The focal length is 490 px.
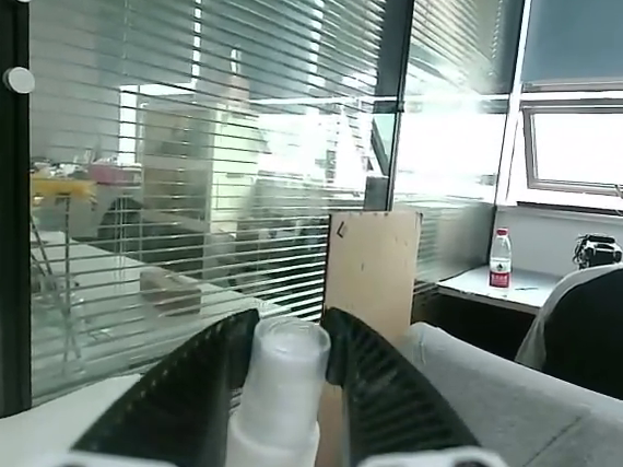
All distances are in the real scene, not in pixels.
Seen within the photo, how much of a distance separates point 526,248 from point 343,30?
1886 mm

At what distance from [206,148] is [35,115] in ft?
1.004

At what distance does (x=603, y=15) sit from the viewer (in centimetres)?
209.1

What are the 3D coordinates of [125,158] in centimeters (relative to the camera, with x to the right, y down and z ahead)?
(-29.0, -11.7, 77.0)

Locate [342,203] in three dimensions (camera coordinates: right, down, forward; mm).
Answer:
(84, -79, 1326)

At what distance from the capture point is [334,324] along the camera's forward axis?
0.420 ft

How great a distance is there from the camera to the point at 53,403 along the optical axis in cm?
72.7

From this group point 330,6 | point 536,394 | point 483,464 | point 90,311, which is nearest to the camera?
point 483,464

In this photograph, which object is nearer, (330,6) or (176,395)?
(176,395)

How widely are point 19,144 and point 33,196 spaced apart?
0.234 ft

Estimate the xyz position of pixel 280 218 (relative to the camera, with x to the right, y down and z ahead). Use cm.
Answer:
(-7.1, -3.5, 111.6)

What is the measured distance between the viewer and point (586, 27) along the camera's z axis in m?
2.136

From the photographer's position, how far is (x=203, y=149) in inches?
35.44

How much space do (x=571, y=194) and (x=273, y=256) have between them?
189.8 centimetres

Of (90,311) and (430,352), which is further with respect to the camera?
(90,311)

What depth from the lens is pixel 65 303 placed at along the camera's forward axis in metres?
0.735

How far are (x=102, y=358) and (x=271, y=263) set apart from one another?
0.423 m

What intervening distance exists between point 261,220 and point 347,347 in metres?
0.959

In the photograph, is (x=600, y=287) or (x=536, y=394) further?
(x=600, y=287)

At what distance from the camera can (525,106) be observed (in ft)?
7.884

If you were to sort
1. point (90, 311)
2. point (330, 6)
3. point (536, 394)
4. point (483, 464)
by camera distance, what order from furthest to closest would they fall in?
point (330, 6)
point (90, 311)
point (536, 394)
point (483, 464)

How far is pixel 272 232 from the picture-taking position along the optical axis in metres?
1.102

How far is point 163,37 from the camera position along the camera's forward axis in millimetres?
789
